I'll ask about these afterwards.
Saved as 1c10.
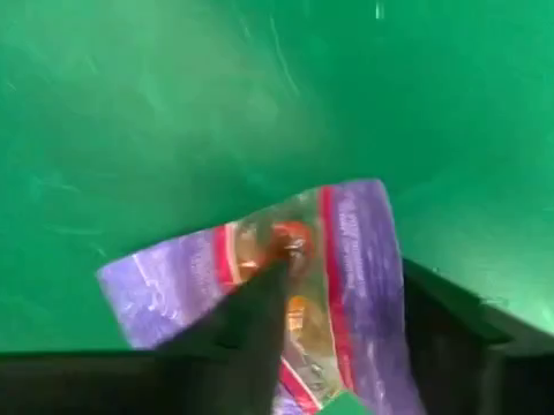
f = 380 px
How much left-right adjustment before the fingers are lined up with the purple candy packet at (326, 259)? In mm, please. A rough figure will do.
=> 6 mm to the left
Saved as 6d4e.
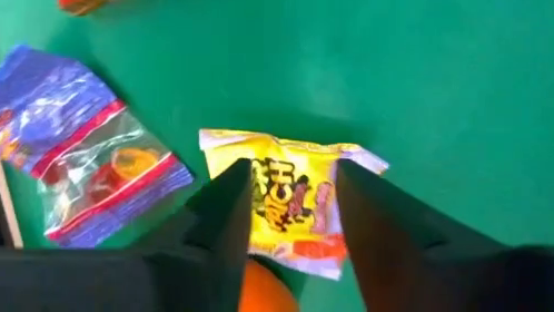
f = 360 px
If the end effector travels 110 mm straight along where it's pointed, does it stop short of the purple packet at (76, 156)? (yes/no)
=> No
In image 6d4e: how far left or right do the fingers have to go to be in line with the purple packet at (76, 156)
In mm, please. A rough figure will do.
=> 96 mm to the left
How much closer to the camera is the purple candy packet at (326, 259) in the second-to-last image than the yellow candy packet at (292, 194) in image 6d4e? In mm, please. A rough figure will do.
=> 35 mm
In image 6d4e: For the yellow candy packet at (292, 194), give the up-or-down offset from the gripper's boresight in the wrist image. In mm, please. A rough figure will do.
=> 17 mm down
